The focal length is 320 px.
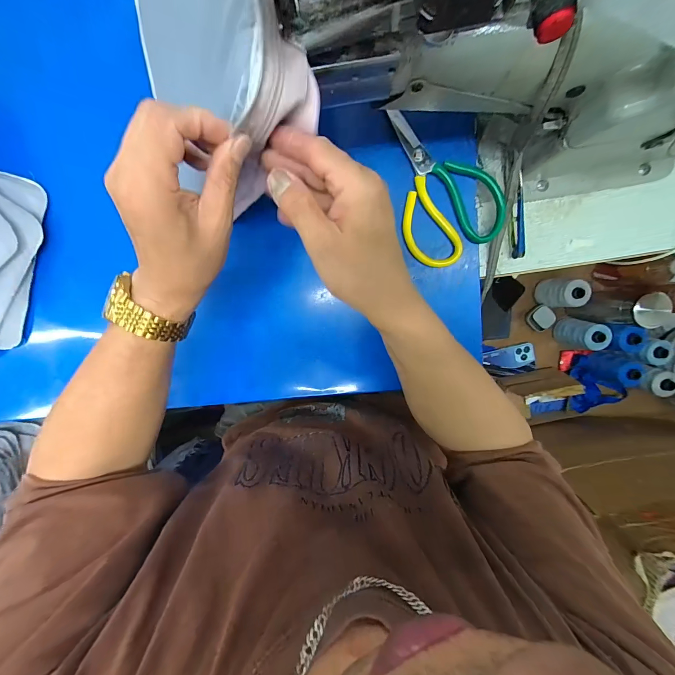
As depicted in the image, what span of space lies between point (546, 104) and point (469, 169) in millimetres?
97

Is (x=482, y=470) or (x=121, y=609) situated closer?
(x=121, y=609)

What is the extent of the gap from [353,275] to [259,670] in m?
0.217

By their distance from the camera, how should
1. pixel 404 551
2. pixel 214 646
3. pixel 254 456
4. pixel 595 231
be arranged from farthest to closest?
pixel 595 231 > pixel 254 456 > pixel 404 551 > pixel 214 646

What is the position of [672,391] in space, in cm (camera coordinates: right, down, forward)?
(69.9, 11.3, 65.9)

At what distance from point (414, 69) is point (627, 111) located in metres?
0.163

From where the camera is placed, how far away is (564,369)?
77.7 centimetres

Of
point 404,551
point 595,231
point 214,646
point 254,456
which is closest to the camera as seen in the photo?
point 214,646

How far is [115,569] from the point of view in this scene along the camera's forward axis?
209 mm

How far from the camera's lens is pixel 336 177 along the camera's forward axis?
202 millimetres

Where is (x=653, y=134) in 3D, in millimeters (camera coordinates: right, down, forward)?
(280, -180, 280)

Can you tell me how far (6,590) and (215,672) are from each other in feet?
0.522

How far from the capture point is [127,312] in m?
0.239

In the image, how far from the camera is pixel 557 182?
1.199ft

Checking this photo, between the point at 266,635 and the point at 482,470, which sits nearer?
the point at 266,635

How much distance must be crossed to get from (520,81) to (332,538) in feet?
1.229

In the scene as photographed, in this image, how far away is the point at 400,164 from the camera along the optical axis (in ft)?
1.194

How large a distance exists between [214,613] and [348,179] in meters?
0.271

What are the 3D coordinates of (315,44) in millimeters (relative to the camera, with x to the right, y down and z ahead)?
(-14, -183, 197)

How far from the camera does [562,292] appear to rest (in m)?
0.703

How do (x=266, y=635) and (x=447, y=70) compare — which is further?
(x=447, y=70)

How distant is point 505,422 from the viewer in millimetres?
287

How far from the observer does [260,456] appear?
0.332 meters
